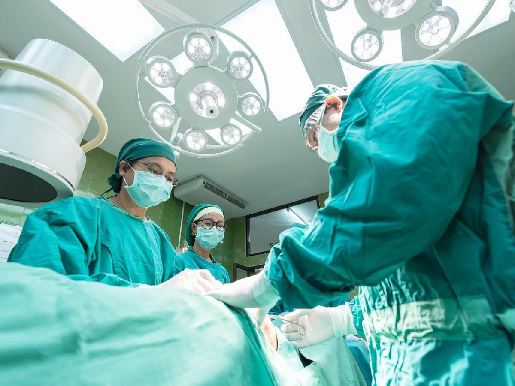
A gripper closing on the latex glove at column 318, row 324 needs an opening of about 10.8 cm.
Relative to the camera, the latex glove at column 318, row 324 sits at a depth of 103.4 cm.
The range from the camera to the green surgical cap at column 138, row 154 is 129.4 cm.
